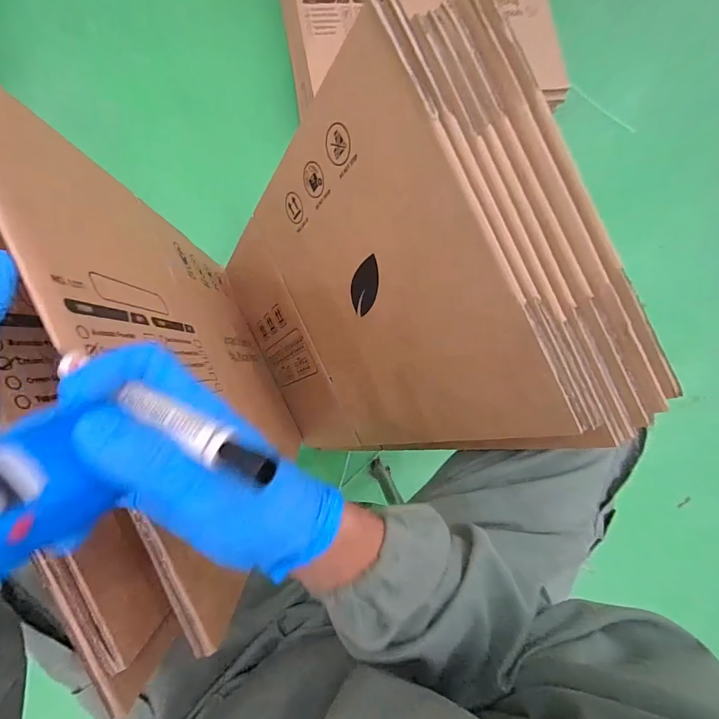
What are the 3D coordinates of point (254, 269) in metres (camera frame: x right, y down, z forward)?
(-0.191, -0.163, 0.668)

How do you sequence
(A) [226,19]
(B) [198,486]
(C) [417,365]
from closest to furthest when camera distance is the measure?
1. (B) [198,486]
2. (C) [417,365]
3. (A) [226,19]

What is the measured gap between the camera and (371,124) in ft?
1.205

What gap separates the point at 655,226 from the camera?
88.9 cm

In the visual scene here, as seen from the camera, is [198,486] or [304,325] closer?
[198,486]

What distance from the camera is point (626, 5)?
785mm

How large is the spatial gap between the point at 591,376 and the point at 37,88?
1.037 m

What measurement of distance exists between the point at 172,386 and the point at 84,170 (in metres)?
0.309

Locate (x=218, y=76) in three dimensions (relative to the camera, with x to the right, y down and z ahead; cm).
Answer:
(-32.3, -64.8, 82.3)

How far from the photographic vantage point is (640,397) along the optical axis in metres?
0.336

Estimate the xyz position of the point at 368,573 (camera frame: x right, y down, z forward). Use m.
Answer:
(0.005, 0.125, 0.223)

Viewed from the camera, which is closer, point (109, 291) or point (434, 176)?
point (109, 291)

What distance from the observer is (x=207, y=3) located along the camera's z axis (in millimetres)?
859

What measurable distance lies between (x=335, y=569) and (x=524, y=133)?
38.3 centimetres

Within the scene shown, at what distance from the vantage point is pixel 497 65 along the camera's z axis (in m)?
0.336

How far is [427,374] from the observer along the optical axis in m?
0.445

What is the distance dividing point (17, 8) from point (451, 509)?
4.218 feet

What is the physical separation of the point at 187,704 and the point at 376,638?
224mm

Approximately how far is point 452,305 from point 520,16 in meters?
0.981

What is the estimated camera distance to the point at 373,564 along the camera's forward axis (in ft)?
0.738

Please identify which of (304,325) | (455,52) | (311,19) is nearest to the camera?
(455,52)

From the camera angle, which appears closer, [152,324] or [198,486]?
[198,486]

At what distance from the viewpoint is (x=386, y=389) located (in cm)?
52.0
